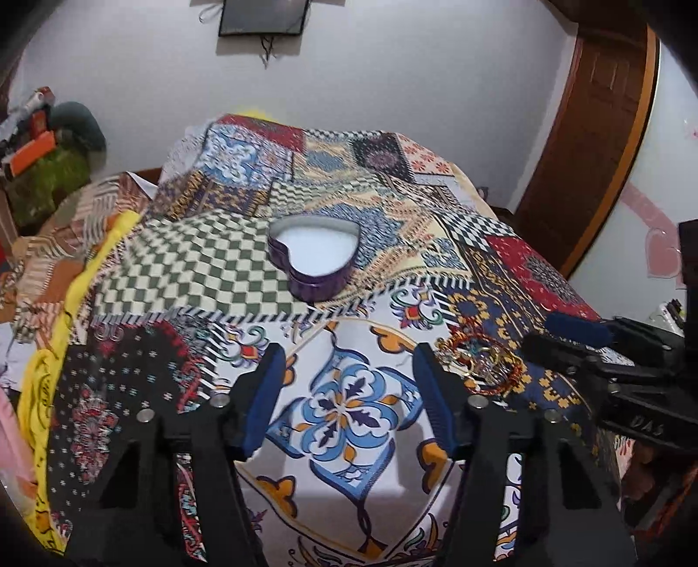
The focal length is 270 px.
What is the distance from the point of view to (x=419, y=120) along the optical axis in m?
1.345

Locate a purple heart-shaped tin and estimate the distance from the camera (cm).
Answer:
(314, 257), 25.7 cm

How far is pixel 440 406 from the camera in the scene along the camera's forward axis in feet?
0.246

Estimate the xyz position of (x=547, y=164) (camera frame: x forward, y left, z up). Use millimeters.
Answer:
(1498, -1513, 893)

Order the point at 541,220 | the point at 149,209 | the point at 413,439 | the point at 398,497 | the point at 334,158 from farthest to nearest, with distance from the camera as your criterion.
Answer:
the point at 541,220
the point at 334,158
the point at 149,209
the point at 413,439
the point at 398,497

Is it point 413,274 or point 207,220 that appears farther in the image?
point 207,220

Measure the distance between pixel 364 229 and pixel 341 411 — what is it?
23.6 centimetres

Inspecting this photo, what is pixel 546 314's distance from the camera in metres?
0.245

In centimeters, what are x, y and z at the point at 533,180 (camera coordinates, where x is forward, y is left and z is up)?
(166.2, -146.7, 80.4)

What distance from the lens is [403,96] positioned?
1.218 m

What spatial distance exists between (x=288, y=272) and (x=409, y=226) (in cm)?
16.6

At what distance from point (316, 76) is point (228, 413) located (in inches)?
57.55

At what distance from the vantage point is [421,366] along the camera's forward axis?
101mm

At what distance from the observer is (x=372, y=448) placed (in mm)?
121

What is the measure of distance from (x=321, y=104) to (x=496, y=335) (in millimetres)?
1402

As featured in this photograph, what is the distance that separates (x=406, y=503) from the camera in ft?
0.306

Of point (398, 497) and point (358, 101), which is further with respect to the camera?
point (358, 101)

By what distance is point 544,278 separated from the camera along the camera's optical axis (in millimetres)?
309
